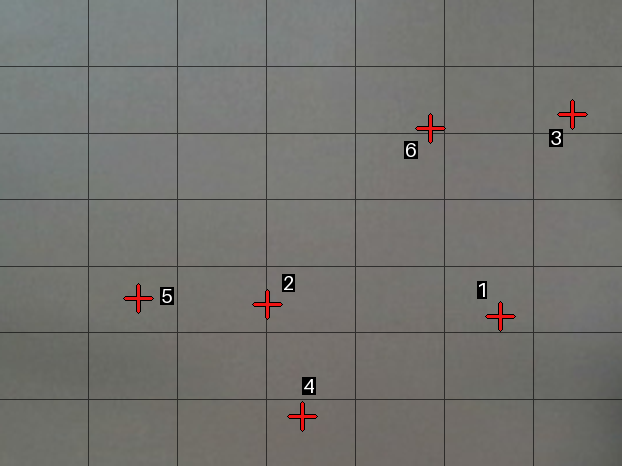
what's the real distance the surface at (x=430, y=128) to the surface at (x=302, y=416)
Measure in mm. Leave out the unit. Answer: 154
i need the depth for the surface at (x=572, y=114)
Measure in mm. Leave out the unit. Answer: 412
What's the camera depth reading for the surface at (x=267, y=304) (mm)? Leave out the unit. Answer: 442
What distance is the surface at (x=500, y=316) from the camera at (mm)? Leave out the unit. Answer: 426
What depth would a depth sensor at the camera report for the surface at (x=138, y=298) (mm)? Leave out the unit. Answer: 451
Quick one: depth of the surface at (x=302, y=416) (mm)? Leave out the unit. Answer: 445
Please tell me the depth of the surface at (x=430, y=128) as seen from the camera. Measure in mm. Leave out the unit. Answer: 422
